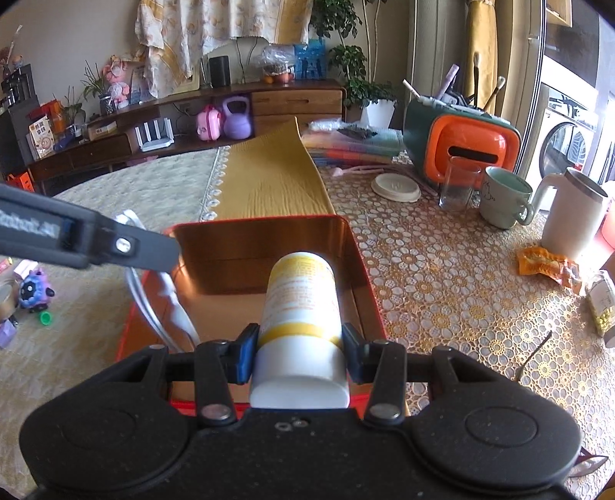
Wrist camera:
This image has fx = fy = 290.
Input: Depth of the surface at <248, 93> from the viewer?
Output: 55 inches
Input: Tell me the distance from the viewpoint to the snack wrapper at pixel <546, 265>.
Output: 11 inches
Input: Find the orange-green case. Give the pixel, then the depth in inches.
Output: <461, 142>, 15 inches
